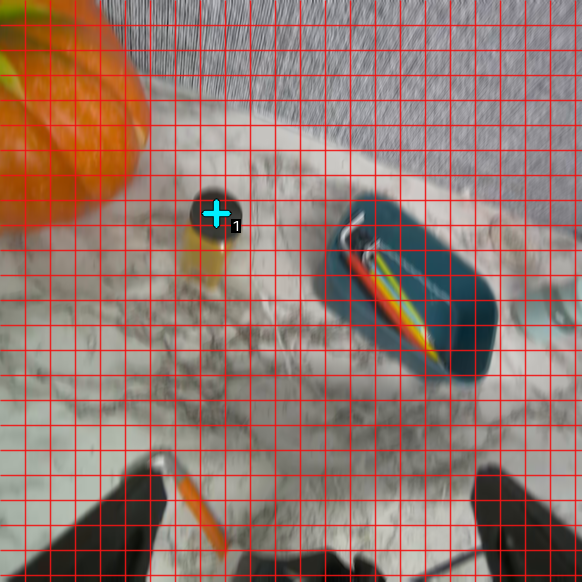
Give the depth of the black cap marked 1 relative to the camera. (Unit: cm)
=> It's roughly 27.3 centimetres from the lens.
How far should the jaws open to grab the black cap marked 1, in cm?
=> About 4.1 centimetres, judging by the image.
